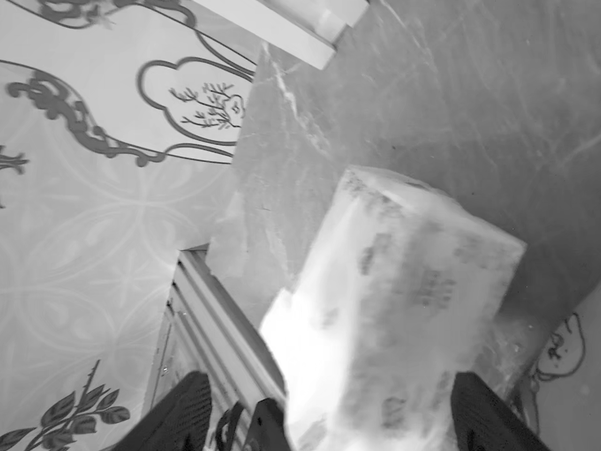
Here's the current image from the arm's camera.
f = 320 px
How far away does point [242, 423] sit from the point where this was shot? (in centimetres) 28 centimetres
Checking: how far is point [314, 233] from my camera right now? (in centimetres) 24 centimetres
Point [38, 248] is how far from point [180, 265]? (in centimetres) 14 centimetres
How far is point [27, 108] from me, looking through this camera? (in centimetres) 29 centimetres
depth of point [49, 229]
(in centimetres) 34 centimetres
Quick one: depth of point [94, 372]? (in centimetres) 43 centimetres
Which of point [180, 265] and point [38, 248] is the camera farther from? point [180, 265]
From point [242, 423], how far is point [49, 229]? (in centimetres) 26 centimetres
